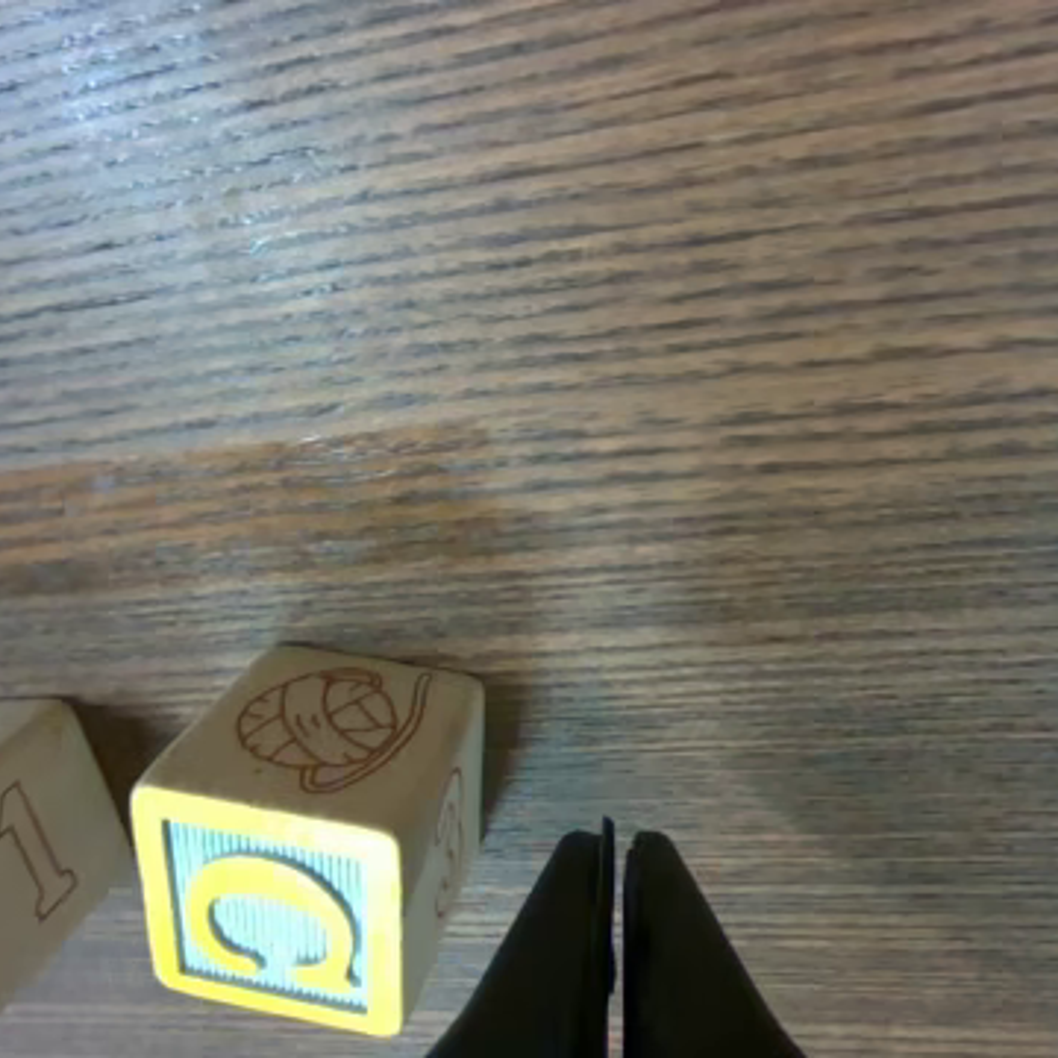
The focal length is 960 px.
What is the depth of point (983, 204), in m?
0.092
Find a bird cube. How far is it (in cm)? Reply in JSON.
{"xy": [310, 797], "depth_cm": 9.8}
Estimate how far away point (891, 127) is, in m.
0.091
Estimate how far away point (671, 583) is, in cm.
11.2
